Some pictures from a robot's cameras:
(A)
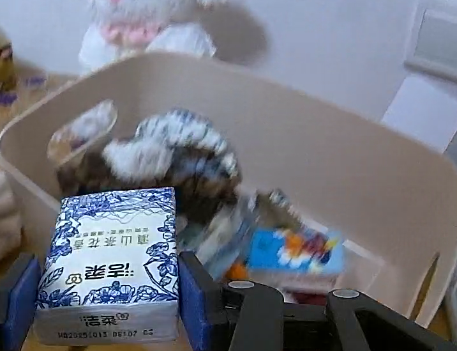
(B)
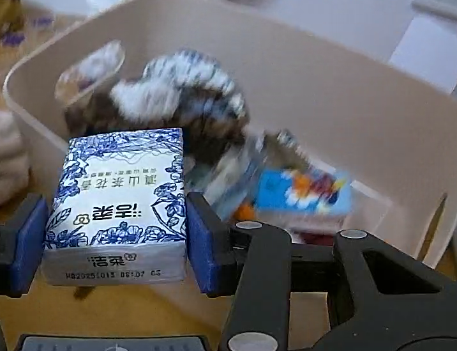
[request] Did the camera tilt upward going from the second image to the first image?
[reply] yes
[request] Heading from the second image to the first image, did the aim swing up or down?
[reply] up
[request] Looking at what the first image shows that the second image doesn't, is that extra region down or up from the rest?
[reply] up
